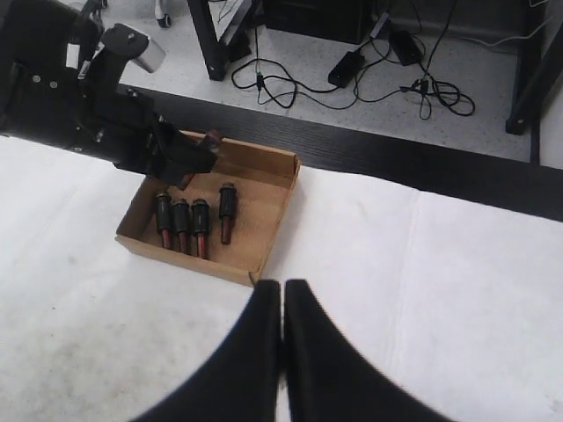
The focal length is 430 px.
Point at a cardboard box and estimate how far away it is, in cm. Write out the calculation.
Location: (262, 171)
Opposite edges: (142, 183), (280, 222)
Size in pixels = sqrt((280 - 142)^2 + (222 - 183)^2) = 143 px
True size: about 16.3 cm
Distance from the camera = focal length * true size / size in pixels = 430 * 16.3 / 143 = 49.0 cm
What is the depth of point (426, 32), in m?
1.730
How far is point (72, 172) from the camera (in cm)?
55.4
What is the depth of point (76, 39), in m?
0.332
